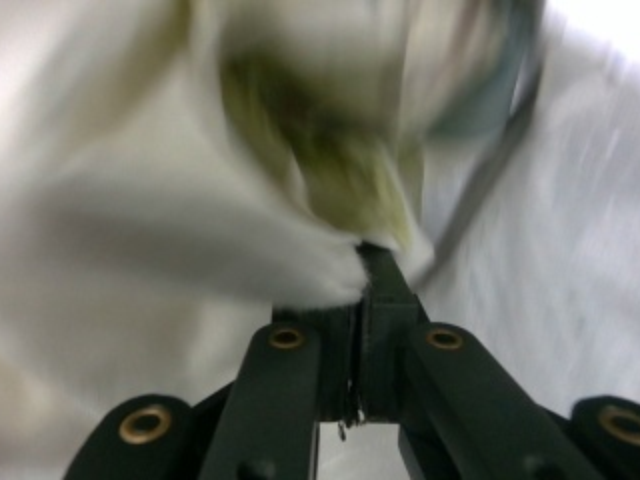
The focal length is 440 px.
[request] depth check: the spot at 91,401 vs the spot at 419,157, which is farther
[reply] spot at 419,157
[request] How far back from the lens is the spot at 525,233 (centimeters)? Digits only.
[reply] 16.3
[request] what is distance of the spot at 627,267 to the camera
Answer in centimeters. Digits only.
[reply] 16.0
